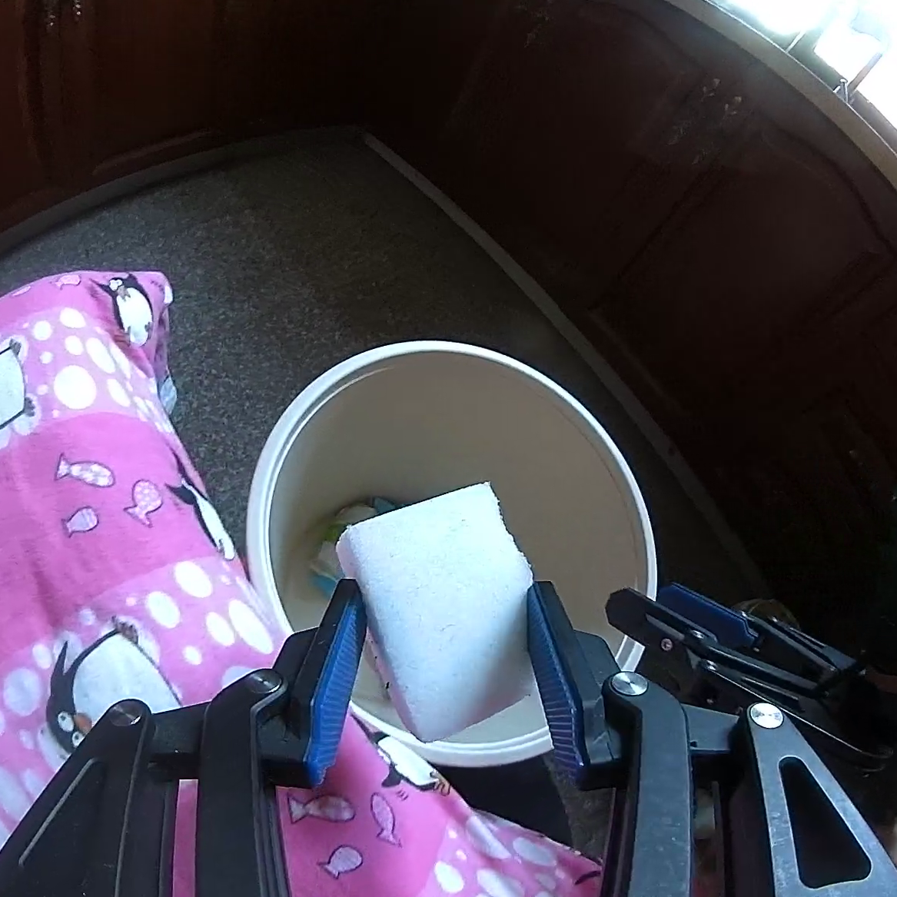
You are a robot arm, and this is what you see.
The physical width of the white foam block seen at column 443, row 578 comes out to 4 centimetres.
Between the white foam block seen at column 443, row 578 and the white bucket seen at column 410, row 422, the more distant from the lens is the white bucket.
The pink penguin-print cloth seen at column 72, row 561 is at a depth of 12 centimetres.
